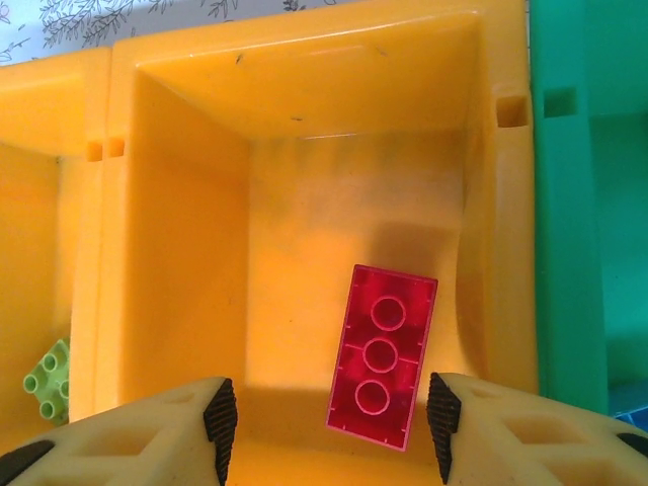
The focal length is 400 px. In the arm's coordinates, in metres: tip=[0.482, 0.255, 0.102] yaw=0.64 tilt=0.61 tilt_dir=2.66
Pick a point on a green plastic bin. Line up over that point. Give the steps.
Green plastic bin: pixel (567, 203)
Spot straight below the gripper: (374, 353)
Offset right in the image: about 0.052 m
Offset up in the image: about 0.042 m
Image right, in the arm's axes = (cos(yaw), sin(yaw)) = (cos(0.64), sin(0.64)) = (0.802, 0.597)
Image up, in the arm's axes = (-sin(yaw), cos(yaw)) = (-0.597, 0.802)
Move = offset right * image right + offset up * image up = 0.052 * (0.802, 0.597) + 0.042 * (-0.597, 0.802) = (0.017, 0.065) m
Target = tip + move = (0.482, 0.255) + (0.017, 0.065) = (0.499, 0.320) m
Length of the move = sqrt(0.017^2 + 0.065^2) = 0.067 m
Lined up to begin with (within 0.02 m)? 0.067 >= 0.02, so no
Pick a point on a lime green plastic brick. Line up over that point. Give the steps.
Lime green plastic brick: pixel (46, 380)
Spot straight below the gripper: (374, 353)
Offset right in the image: about -0.165 m
Offset up in the image: about -0.018 m
Image right, in the arm's axes = (cos(yaw), sin(yaw)) = (cos(0.64), sin(0.64)) = (0.802, 0.597)
Image up, in the arm's axes = (-sin(yaw), cos(yaw)) = (-0.597, 0.802)
Move = offset right * image right + offset up * image up = -0.165 * (0.802, 0.597) + (-0.018) * (-0.597, 0.802) = (-0.122, -0.113) m
Target = tip + move = (0.482, 0.255) + (-0.122, -0.113) = (0.360, 0.142) m
Length of the move = sqrt((-0.122)^2 + (-0.113)^2) = 0.166 m
Lined up to begin with (within 0.02 m)? 0.166 >= 0.02, so no
